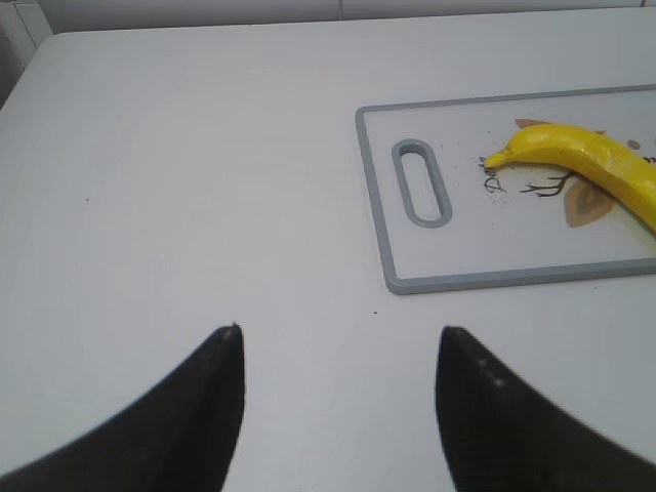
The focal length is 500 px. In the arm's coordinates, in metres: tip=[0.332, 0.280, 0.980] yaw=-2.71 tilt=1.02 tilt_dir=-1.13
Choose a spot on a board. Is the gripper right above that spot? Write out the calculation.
Board: at (492, 277)
Where the gripper would land: below the image
Error right in the image ≈ 0.122 m
Error up in the image ≈ 0.167 m
Image right, in the arm's axes = (cos(yaw), sin(yaw)) = (cos(-2.71), sin(-2.71)) = (-0.908, -0.418)
Image up, in the arm's axes = (-sin(yaw), cos(yaw)) = (0.418, -0.908)
Move = error right · image right + error up · image up = 0.122 · (-0.908, -0.418) + 0.167 · (0.418, -0.908) = (-0.041, -0.203) m
Goal = tip + move = (0.332, 0.280) + (-0.041, -0.203) = (0.291, 0.077) m
Distance to move = √((-0.041)² + (-0.203)²) = 0.207 m
Lined up (within 0.02 m)? 0.207 ≥ 0.02, so no
